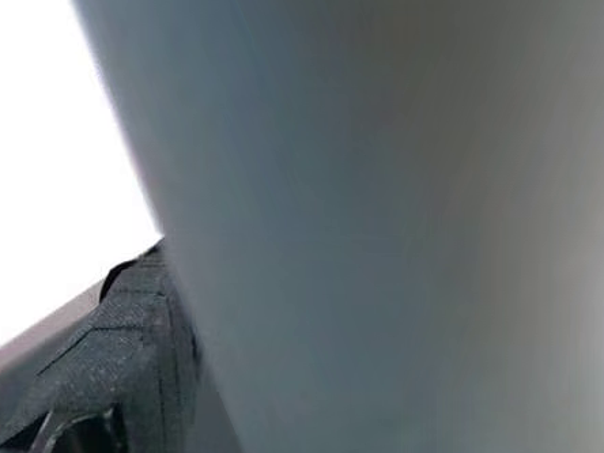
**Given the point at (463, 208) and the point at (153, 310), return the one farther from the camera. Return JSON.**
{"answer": "point at (153, 310)"}

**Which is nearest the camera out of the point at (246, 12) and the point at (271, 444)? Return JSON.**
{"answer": "point at (246, 12)"}

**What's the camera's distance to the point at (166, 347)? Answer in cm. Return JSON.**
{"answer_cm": 7.1}

